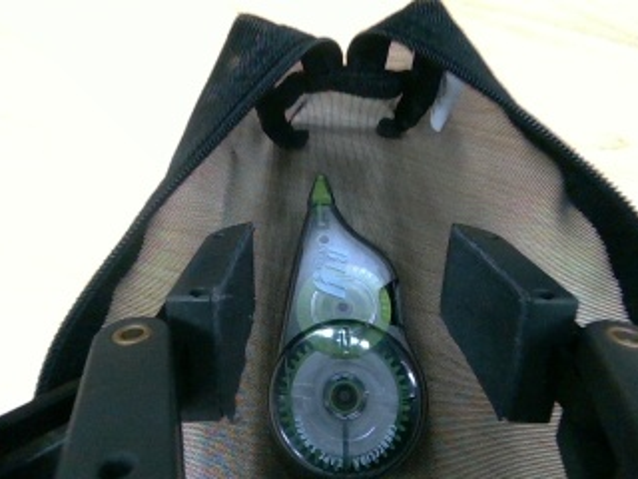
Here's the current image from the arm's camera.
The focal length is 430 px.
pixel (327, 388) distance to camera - 4 inches.
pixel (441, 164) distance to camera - 7 inches.
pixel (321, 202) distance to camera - 6 inches.
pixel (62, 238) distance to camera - 7 inches.
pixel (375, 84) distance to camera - 6 inches.
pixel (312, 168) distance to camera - 7 inches.
